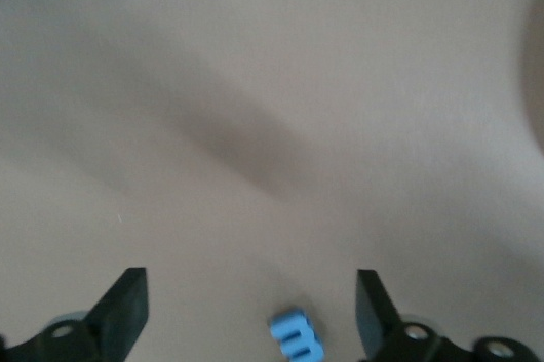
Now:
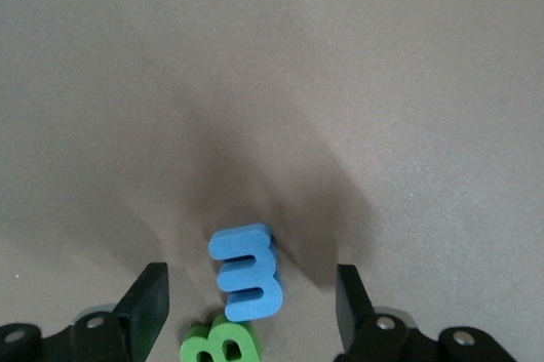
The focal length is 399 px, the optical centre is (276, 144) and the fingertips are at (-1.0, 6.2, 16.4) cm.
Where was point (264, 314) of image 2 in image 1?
out of view
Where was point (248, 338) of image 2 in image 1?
out of view
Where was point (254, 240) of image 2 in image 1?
[297, 324]
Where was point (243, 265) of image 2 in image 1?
[294, 338]
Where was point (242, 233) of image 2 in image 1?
[290, 321]
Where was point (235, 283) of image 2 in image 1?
[292, 349]
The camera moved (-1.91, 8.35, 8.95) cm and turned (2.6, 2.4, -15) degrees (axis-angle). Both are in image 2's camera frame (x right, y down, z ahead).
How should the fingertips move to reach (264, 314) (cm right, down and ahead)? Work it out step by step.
In image 1: out of view, so can't triangulate
Depth by eye ≈ 15.2 cm
Right of the camera = (x − centre x) × depth / focal length = (264 − 276) × 15.2 / 399 = -0.5 cm
Down from the camera = (y − centre y) × depth / focal length = (314 − 144) × 15.2 / 399 = 6.5 cm
From the fingertips = (right, down, depth) − fingertips = (-0.5, 6.5, 15.2) − (-1.0, 6.2, 16.4) = (0.5, 0.3, -1.2) cm
Between the fingers? yes
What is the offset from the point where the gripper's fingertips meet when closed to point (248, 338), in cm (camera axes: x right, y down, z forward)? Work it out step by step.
In image 1: out of view, so can't triangulate
Depth by eye ≈ 15.4 cm
Right of the camera = (x − centre x) × depth / focal length = (248 − 276) × 15.4 / 399 = -1.1 cm
Down from the camera = (y − centre y) × depth / focal length = (338 − 144) × 15.4 / 399 = 7.5 cm
From the fingertips = (right, down, depth) − fingertips = (-1.1, 7.5, 15.4) − (-1.0, 6.2, 16.4) = (-0.1, 1.3, -1.0) cm
Between the fingers? maybe
